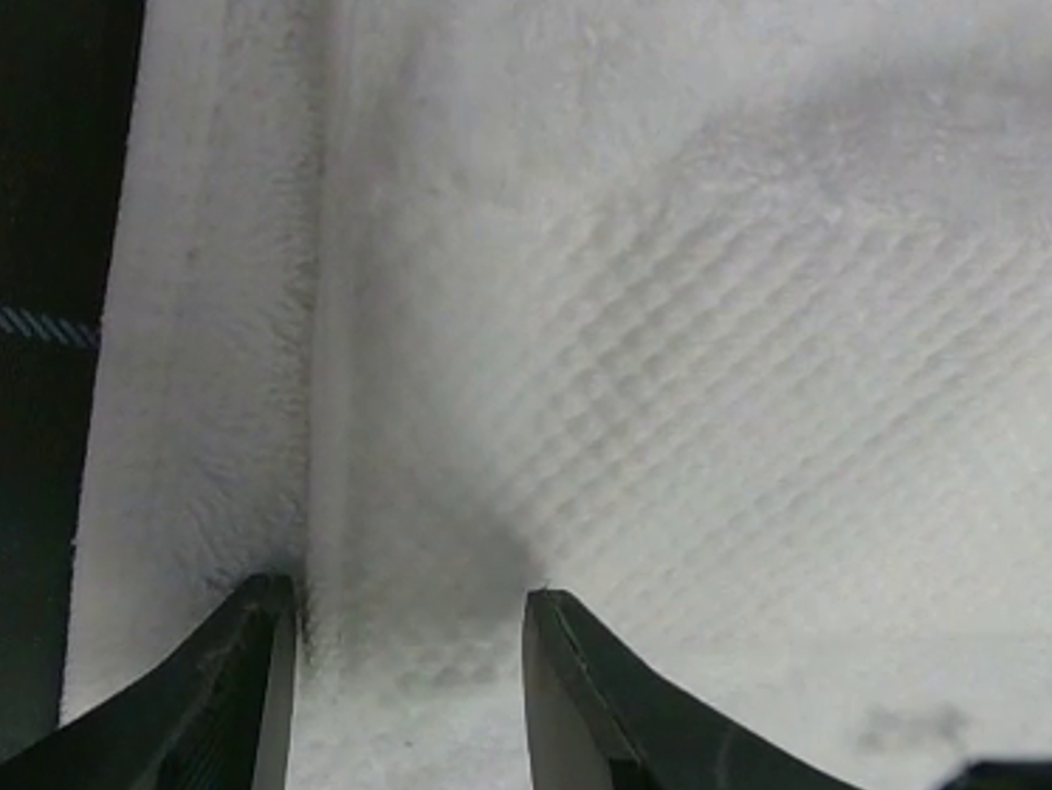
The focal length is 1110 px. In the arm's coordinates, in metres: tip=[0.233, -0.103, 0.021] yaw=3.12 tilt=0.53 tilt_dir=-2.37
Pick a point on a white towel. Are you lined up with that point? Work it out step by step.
White towel: at (788, 196)
Going straight down, the gripper lands at: (400, 598)
Error right in the picture ≈ 0.047 m
Error up in the picture ≈ 0.053 m
Picture right, in the arm's axes = (cos(yaw), sin(yaw)) = (cos(3.12), sin(3.12)) = (-1.000, 0.022)
Picture up, in the arm's axes = (-sin(yaw), cos(yaw)) = (-0.022, -1.000)
Move = error right * picture right + error up * picture up = 0.047 * (-1.000, 0.022) + 0.053 * (-0.022, -1.000) = (-0.048, -0.052) m
New position = tip + move = (0.233, -0.103) + (-0.048, -0.052) = (0.185, -0.155) m
Length of the move = sqrt((-0.048)^2 + (-0.052)^2) = 0.071 m
Lined up (within 0.02 m)? 0.071 >= 0.02, so no
